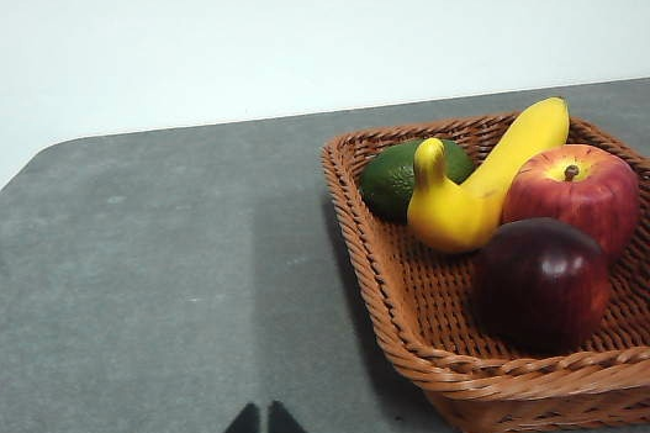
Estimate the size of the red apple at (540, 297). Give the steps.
True size ~ 6.4 cm
Edge pixels: (540, 218), (540, 349)
Size in the image = 349 - 218 = 131 px
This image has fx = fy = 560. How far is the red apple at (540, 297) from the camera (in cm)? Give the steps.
Distance from the camera = focal length * true size / size in the image = 560 * 6.4 / 131 = 27.4 cm
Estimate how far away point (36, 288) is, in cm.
41.0
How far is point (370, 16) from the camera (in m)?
0.656
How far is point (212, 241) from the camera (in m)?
0.446
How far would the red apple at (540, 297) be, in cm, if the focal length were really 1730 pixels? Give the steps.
Distance from the camera = focal length * true size / size in the image = 1730 * 6.4 / 131 = 84.5 cm
